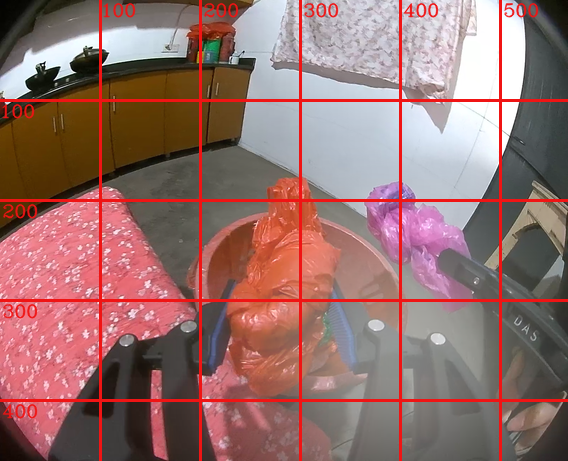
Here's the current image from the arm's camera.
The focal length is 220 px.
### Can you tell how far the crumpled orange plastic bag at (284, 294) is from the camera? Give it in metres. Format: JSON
{"estimate_m": 0.092}

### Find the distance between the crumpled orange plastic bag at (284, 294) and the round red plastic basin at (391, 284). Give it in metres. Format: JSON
{"estimate_m": 0.251}

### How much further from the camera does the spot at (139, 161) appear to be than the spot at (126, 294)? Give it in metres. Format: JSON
{"estimate_m": 1.213}

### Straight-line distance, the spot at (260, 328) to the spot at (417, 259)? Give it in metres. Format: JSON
{"estimate_m": 0.128}

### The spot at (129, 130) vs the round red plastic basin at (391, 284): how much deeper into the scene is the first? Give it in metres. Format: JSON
{"estimate_m": 0.794}

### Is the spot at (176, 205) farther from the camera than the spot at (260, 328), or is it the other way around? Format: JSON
{"estimate": "spot at (176, 205)"}

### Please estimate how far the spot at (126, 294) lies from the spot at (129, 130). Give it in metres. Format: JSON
{"estimate_m": 1.453}

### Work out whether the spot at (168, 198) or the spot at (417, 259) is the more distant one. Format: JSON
{"estimate": "spot at (168, 198)"}

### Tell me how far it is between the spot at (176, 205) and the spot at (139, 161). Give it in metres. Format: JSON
{"estimate_m": 0.737}

